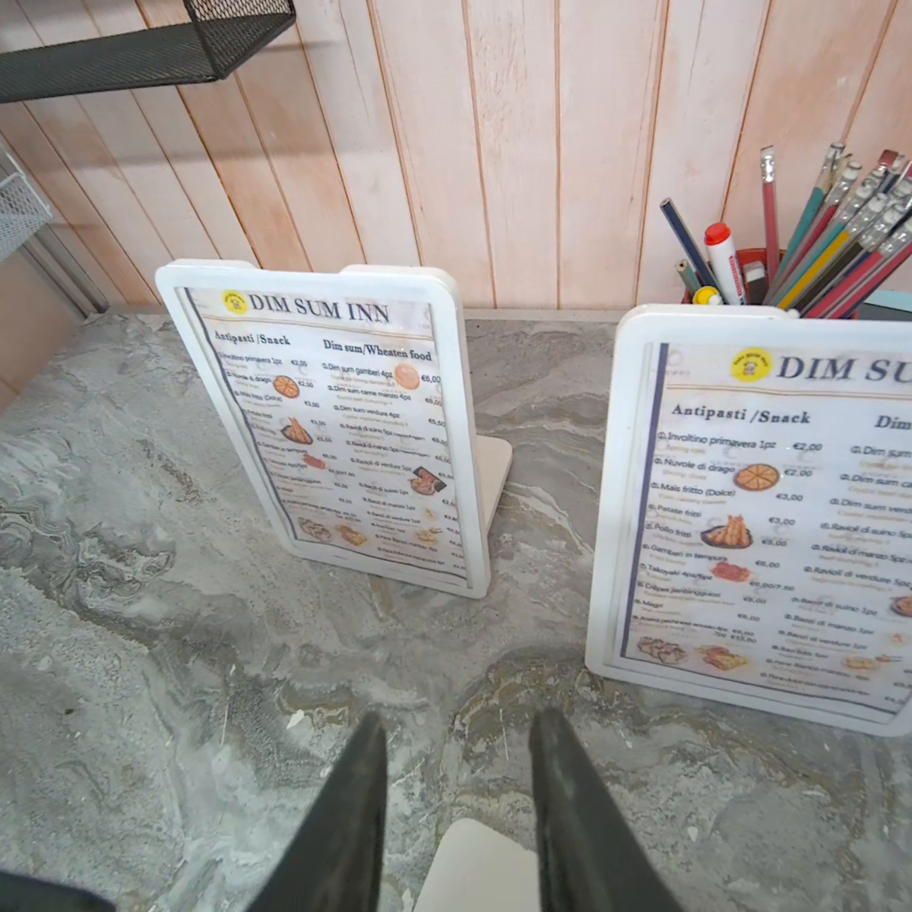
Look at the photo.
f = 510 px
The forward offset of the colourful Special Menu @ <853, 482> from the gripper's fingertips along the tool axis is 4.6 inches.
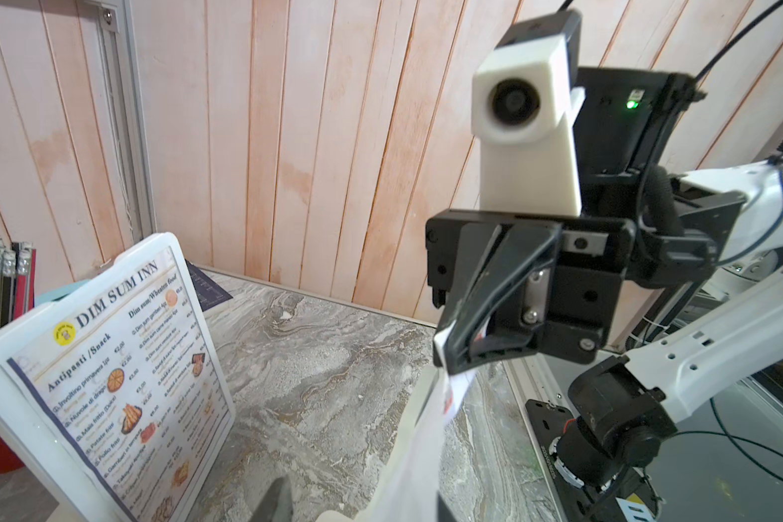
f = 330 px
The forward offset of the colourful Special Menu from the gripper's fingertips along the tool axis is 4.9 inches.
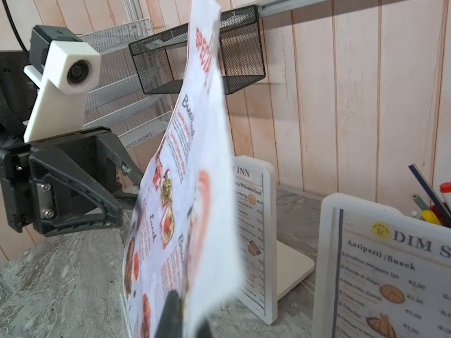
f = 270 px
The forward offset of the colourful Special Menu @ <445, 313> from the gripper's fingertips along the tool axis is 2.6 inches.
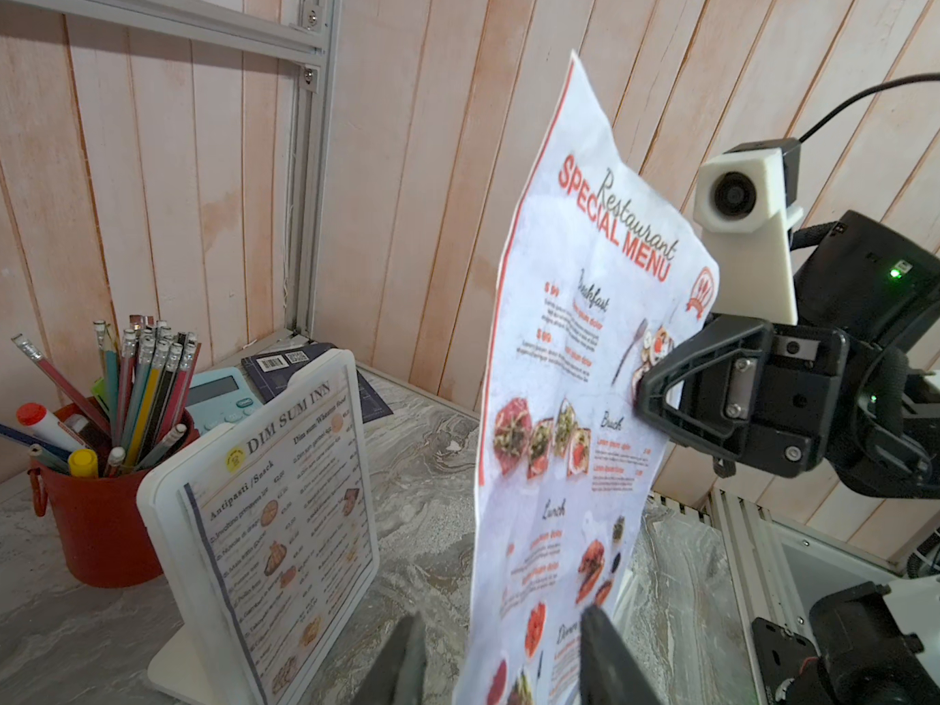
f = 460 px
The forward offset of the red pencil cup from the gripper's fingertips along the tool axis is 7.4 inches.
